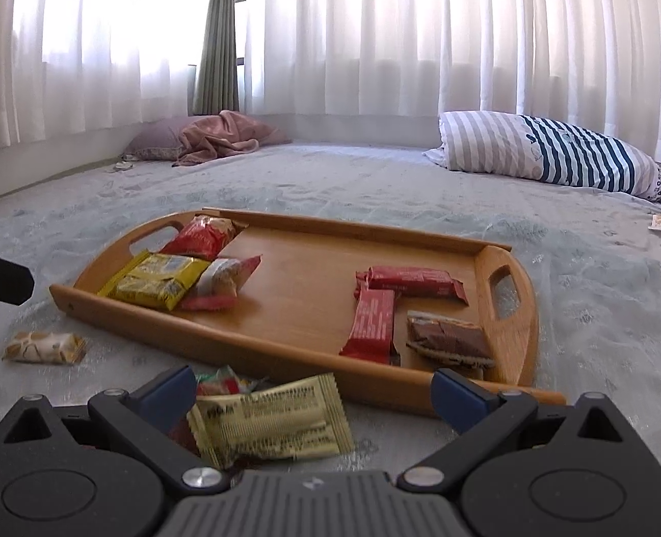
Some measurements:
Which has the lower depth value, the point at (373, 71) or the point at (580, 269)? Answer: the point at (580, 269)
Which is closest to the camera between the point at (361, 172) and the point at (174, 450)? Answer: the point at (174, 450)
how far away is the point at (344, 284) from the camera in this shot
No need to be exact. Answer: approx. 322 mm
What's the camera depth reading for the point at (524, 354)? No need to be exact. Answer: approx. 194 mm
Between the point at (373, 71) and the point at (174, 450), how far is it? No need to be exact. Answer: approx. 1737 mm
